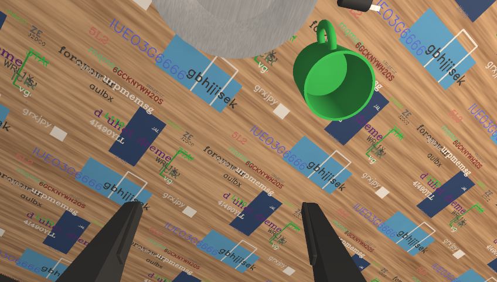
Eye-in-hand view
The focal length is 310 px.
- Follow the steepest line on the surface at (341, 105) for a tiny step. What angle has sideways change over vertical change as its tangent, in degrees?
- 1 degree
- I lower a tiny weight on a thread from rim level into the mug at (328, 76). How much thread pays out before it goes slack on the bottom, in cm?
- 9 centimeters
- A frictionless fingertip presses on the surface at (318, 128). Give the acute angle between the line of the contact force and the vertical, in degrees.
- 0 degrees
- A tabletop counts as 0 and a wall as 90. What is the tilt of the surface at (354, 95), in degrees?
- 89 degrees
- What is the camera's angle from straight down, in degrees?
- 26 degrees
